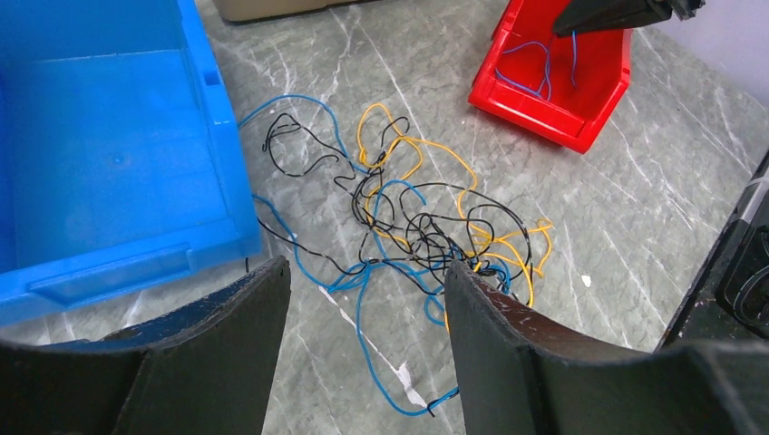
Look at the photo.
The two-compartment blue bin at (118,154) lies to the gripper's left.
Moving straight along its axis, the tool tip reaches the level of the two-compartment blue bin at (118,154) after 13.8 cm.
